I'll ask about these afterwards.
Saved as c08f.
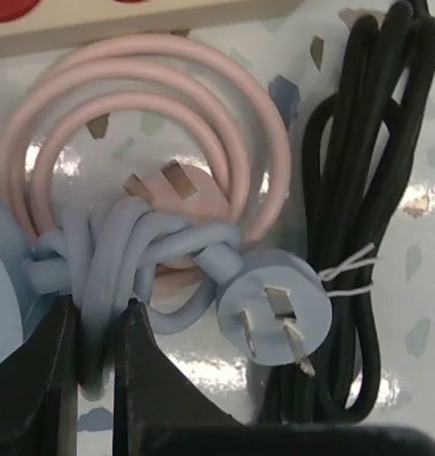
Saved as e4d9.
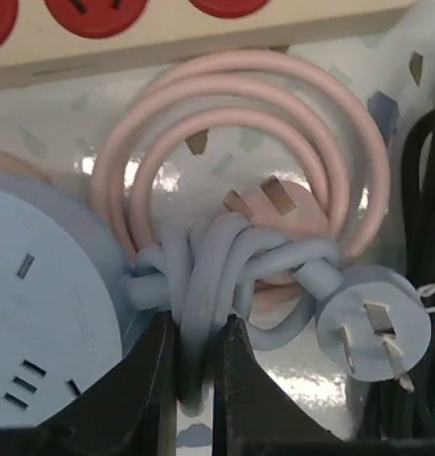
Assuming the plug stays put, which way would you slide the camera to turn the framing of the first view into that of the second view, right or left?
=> left
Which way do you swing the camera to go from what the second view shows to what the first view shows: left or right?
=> right
